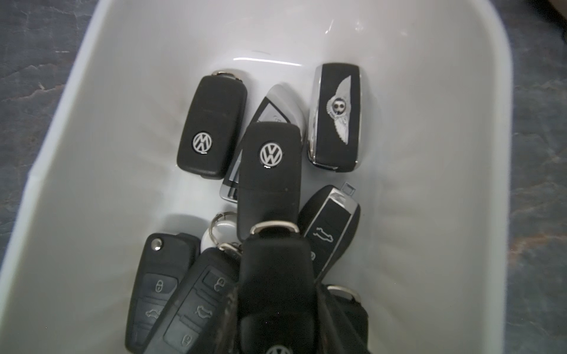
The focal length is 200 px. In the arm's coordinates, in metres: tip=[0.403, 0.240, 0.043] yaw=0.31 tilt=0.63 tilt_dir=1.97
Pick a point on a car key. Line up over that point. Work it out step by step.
Car key: at (276, 285)
Where the gripper would land: (278, 289)
Gap right in the picture ≈ 0.000 m
Gap up in the picture ≈ 0.007 m
Picture right, in the arm's axes = (cos(yaw), sin(yaw)) = (cos(0.31), sin(0.31)) = (0.952, 0.305)
Picture up, in the arm's axes = (-sin(yaw), cos(yaw)) = (-0.305, 0.952)
Move = gap right × picture right + gap up × picture up = 0.000 × (0.952, 0.305) + 0.007 × (-0.305, 0.952) = (-0.002, 0.007) m
Target = tip + move = (0.403, 0.240) + (-0.002, 0.007) = (0.401, 0.247) m
Length of the move = √((-0.002)² + 0.007²) = 0.007 m
Lined up to begin with (within 0.02 m)? 0.007 < 0.02, so yes
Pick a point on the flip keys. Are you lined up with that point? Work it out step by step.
Flip keys: at (160, 285)
Where the gripper would land: (278, 289)
Gap right in the picture ≈ -0.068 m
Gap up in the picture ≈ -0.005 m (measured in the arm's xy plane; from this camera angle, the point appears above the landing spot)
Picture right, in the arm's axes = (cos(yaw), sin(yaw)) = (cos(0.31), sin(0.31)) = (0.952, 0.305)
Picture up, in the arm's axes = (-sin(yaw), cos(yaw)) = (-0.305, 0.952)
Move = gap right × picture right + gap up × picture up = -0.068 × (0.952, 0.305) + (-0.005) × (-0.305, 0.952) = (-0.063, -0.026) m
Target = tip + move = (0.403, 0.240) + (-0.063, -0.026) = (0.340, 0.214) m
Length of the move = √((-0.063)² + (-0.026)²) = 0.068 m
Lined up (within 0.02 m)? 0.068 ≥ 0.02, so no
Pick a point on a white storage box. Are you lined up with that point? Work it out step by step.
White storage box: at (123, 92)
Where the gripper would land: (278, 289)
Gap right in the picture ≈ -0.070 m
Gap up in the picture ≈ 0.084 m
Picture right, in the arm's axes = (cos(yaw), sin(yaw)) = (cos(0.31), sin(0.31)) = (0.952, 0.305)
Picture up, in the arm's axes = (-sin(yaw), cos(yaw)) = (-0.305, 0.952)
Move = gap right × picture right + gap up × picture up = -0.070 × (0.952, 0.305) + 0.084 × (-0.305, 0.952) = (-0.092, 0.059) m
Target = tip + move = (0.403, 0.240) + (-0.092, 0.059) = (0.311, 0.299) m
Length of the move = √((-0.092)² + 0.059²) = 0.109 m
Lined up (within 0.02 m)? 0.109 ≥ 0.02, so no
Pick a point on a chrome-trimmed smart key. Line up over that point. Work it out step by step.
Chrome-trimmed smart key: at (330, 226)
Where the gripper would land: (278, 289)
Gap right in the picture ≈ 0.028 m
Gap up in the picture ≈ 0.027 m
Picture right, in the arm's axes = (cos(yaw), sin(yaw)) = (cos(0.31), sin(0.31)) = (0.952, 0.305)
Picture up, in the arm's axes = (-sin(yaw), cos(yaw)) = (-0.305, 0.952)
Move = gap right × picture right + gap up × picture up = 0.028 × (0.952, 0.305) + 0.027 × (-0.305, 0.952) = (0.018, 0.034) m
Target = tip + move = (0.403, 0.240) + (0.018, 0.034) = (0.421, 0.274) m
Length of the move = √(0.018² + 0.034²) = 0.038 m
Lined up to begin with (within 0.02 m)? 0.038 ≥ 0.02, so no
